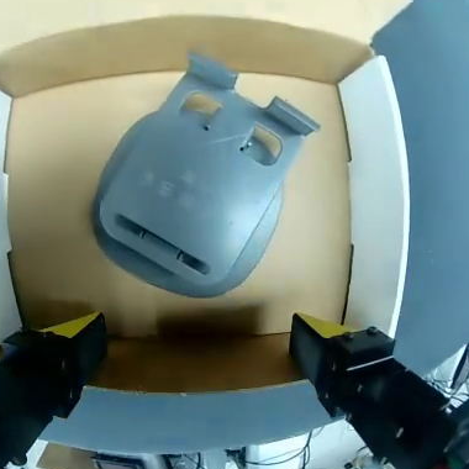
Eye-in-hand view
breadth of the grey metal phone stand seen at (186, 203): 8.4 cm
